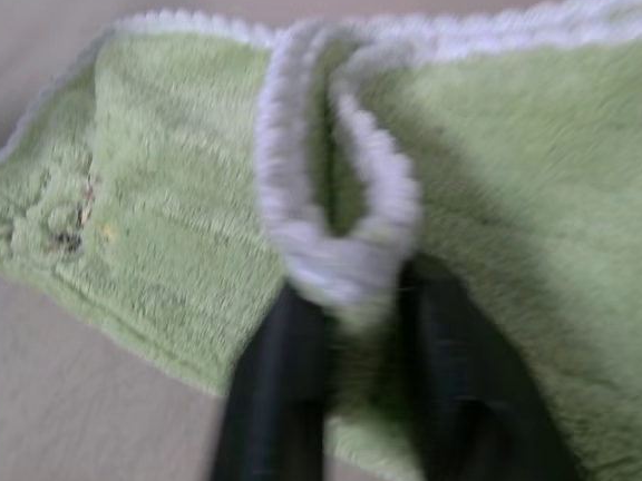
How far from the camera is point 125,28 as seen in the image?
0.567ft

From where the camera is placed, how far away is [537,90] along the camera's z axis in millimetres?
99

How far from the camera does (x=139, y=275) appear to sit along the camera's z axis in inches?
4.85

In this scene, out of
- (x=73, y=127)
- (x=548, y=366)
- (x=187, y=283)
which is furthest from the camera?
(x=73, y=127)

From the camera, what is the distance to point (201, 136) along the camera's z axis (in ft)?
0.437

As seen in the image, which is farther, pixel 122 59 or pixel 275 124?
pixel 122 59

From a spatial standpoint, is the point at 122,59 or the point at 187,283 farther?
the point at 122,59

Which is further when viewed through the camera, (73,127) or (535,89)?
(73,127)

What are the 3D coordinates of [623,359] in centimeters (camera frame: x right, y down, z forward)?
(5.2, 2.0, 7.5)

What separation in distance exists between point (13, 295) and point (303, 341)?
0.447 ft

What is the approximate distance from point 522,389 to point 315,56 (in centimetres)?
9.0

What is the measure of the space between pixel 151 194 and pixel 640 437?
0.416ft

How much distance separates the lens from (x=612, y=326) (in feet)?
0.255

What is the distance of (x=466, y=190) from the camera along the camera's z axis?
3.84 inches

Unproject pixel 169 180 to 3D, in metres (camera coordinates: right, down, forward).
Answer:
(-0.045, -0.018, 0.130)

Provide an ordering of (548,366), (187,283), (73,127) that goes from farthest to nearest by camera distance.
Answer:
(73,127)
(187,283)
(548,366)

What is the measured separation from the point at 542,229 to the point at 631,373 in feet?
0.098

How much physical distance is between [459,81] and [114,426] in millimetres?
132

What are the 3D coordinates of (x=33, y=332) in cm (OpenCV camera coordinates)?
(-9.5, 3.0, 14.3)

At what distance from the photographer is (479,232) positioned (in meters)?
0.093

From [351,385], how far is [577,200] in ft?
0.193

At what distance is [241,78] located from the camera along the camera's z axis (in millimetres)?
140

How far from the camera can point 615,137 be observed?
0.292 ft
